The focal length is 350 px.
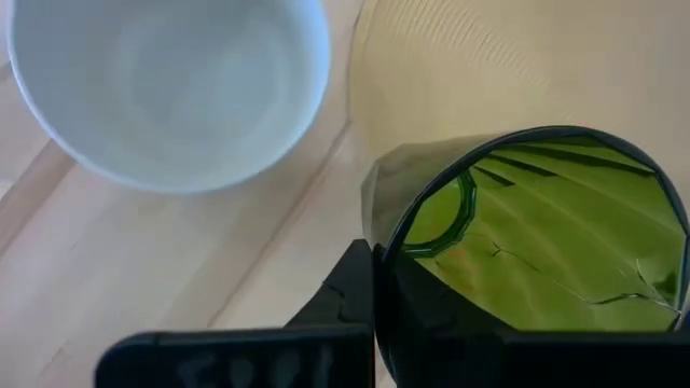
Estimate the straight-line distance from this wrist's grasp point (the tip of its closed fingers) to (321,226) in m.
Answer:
0.181

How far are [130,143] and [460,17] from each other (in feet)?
0.926

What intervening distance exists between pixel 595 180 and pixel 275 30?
0.241 meters

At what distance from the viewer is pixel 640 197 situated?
119 millimetres

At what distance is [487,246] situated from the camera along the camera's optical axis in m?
0.154

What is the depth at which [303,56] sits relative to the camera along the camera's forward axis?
9.86 inches

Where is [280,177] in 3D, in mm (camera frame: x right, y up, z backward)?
(-54, 16, -279)

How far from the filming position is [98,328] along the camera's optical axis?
259 mm

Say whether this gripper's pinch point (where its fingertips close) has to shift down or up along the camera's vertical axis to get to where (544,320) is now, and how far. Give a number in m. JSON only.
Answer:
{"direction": "down", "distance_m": 0.027}

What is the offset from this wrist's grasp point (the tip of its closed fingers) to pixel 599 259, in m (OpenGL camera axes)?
(0.083, -0.004, -0.019)

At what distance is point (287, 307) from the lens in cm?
28.5

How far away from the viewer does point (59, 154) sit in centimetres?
25.0

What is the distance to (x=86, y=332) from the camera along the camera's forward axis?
258 mm

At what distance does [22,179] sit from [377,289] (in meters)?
0.290

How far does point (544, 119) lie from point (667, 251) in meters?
0.236

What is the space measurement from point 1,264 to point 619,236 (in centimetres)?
36.6

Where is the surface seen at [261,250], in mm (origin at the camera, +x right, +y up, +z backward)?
(-69, -43, -279)

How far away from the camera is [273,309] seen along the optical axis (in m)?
0.283

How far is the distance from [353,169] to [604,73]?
26.3 cm

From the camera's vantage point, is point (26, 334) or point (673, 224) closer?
point (673, 224)

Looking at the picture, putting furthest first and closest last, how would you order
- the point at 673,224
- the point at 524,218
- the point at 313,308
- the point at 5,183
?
the point at 5,183 > the point at 524,218 > the point at 673,224 > the point at 313,308

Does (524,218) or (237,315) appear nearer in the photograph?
(524,218)

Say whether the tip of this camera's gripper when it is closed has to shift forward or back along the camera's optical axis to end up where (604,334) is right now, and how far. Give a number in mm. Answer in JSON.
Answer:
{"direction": "back", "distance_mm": 73}

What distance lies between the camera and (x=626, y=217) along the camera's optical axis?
0.402 feet

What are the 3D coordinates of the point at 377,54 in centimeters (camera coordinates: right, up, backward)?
(2.4, 11.8, -28.7)

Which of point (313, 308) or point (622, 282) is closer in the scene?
point (313, 308)

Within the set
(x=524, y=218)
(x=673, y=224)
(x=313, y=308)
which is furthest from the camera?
(x=524, y=218)
